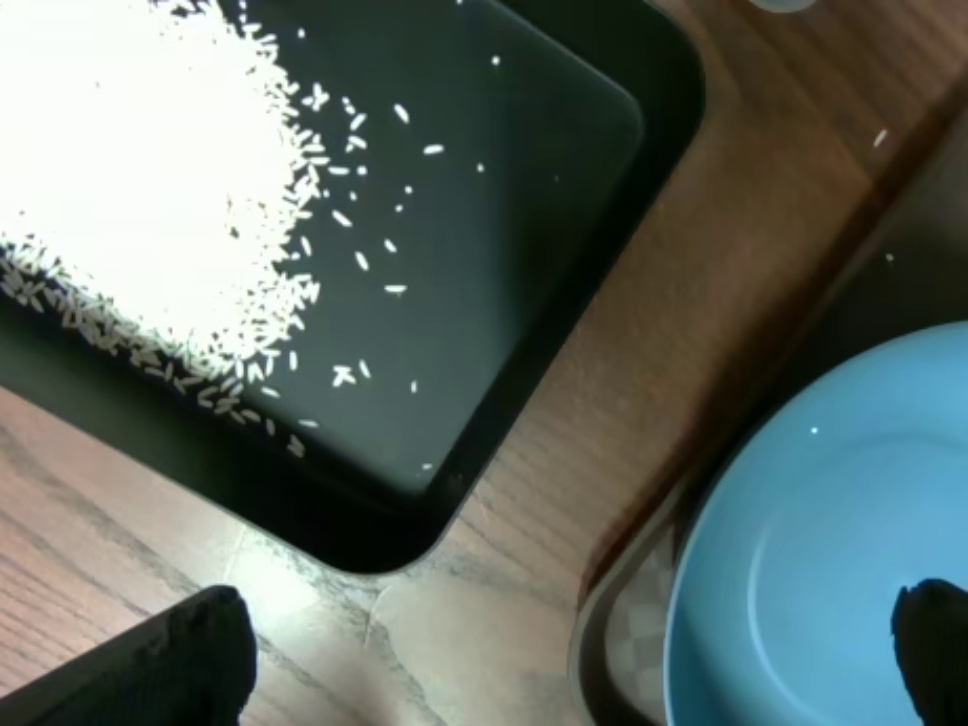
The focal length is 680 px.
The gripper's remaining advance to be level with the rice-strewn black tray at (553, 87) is 0.18 metres.
